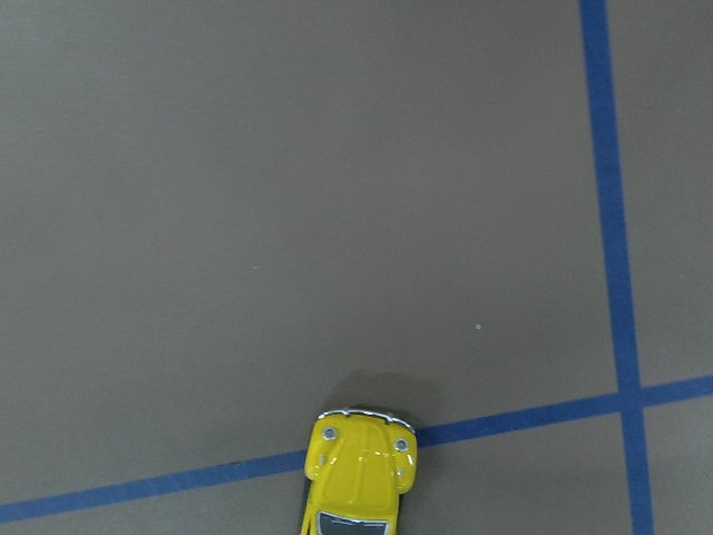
How far is pixel column 681, row 112 to pixel column 605, row 69? Give it in cm. Tell me briefly.
A string stretched from pixel column 681, row 112 to pixel column 605, row 69 would measure 4 centimetres.

How far is pixel column 646, row 244 to pixel column 46, row 341? Give it in cm. Tell me briefly.
A string stretched from pixel column 646, row 244 to pixel column 46, row 341 would measure 27 centimetres.

How far is pixel column 225, row 16 to pixel column 541, row 212? Give it in cm. Tell me briefly.
A string stretched from pixel column 225, row 16 to pixel column 541, row 212 would measure 15 centimetres.

